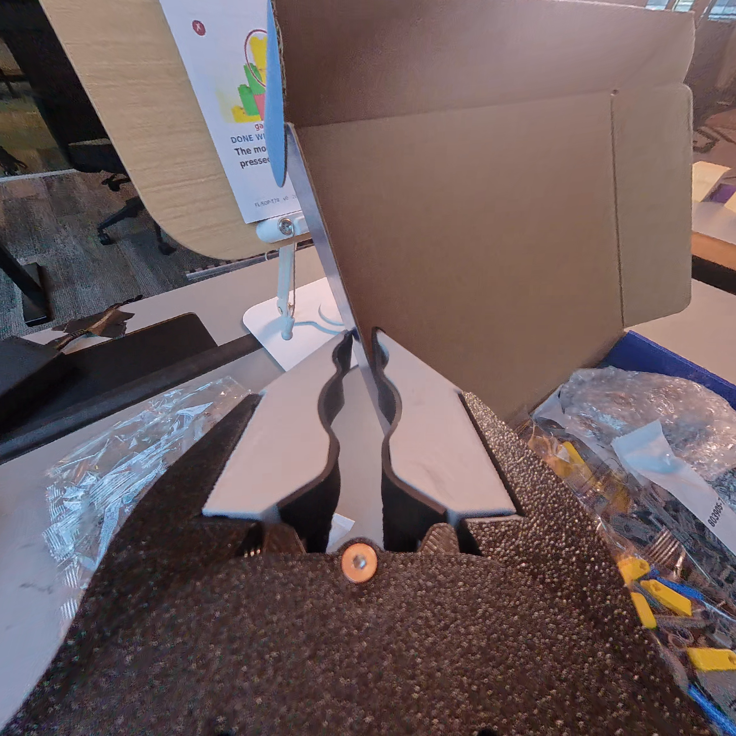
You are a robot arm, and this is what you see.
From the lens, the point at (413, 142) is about one hundred seventy-two millimetres away.
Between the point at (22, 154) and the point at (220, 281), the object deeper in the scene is the point at (22, 154).
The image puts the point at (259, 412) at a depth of ninety millimetres.
